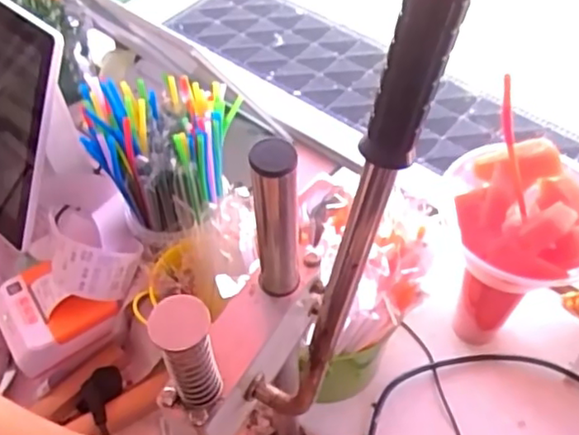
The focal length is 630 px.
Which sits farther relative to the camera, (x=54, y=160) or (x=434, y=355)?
(x=54, y=160)

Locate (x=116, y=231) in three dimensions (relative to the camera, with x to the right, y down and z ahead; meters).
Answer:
(-0.198, 0.016, 0.729)

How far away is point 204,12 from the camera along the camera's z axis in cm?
268.9

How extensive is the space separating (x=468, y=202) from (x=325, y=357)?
1.004 ft

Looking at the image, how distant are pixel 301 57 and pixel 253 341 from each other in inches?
87.48

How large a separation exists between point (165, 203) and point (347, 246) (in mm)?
382

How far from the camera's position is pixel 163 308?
31.1cm

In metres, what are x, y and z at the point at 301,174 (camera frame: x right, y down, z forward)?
(0.018, -0.066, 0.963)

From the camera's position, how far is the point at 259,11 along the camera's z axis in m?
2.62

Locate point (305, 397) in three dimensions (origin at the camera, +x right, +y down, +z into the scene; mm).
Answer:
(9, 107, 376)

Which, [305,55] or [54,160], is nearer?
[54,160]

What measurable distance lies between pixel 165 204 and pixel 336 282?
0.37m

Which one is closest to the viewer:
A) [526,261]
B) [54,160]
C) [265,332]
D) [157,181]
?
[265,332]

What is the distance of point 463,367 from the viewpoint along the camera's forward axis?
0.72 meters

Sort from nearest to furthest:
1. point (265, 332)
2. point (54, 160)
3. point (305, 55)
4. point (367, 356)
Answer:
point (265, 332), point (367, 356), point (54, 160), point (305, 55)

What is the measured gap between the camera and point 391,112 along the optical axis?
0.26m

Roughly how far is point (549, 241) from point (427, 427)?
0.26 meters

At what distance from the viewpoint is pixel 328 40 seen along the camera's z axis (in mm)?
2496

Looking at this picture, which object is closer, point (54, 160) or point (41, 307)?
point (41, 307)

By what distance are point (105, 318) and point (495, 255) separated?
1.357 ft

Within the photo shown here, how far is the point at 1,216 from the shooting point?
731 millimetres

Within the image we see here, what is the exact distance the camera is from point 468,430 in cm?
68.1

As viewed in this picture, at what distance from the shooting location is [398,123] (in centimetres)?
25.9
